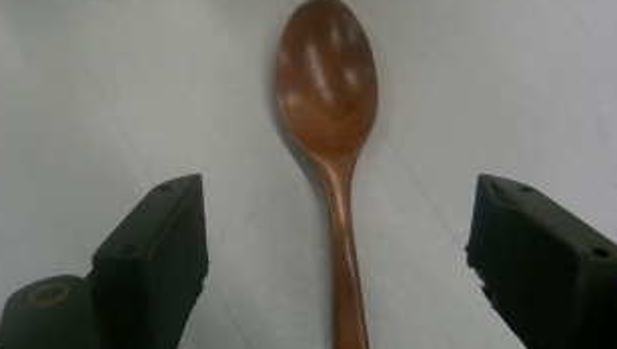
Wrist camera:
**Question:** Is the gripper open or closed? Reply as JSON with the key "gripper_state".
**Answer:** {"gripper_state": "open"}

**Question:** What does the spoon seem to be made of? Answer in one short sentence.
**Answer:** It seems to be made of polished wood.

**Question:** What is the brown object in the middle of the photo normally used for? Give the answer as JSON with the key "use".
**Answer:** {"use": "eating, stirring or serving food"}

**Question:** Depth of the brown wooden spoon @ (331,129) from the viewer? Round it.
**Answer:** 17 cm from the camera.

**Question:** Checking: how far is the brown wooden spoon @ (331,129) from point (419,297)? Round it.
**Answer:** approx 8 cm

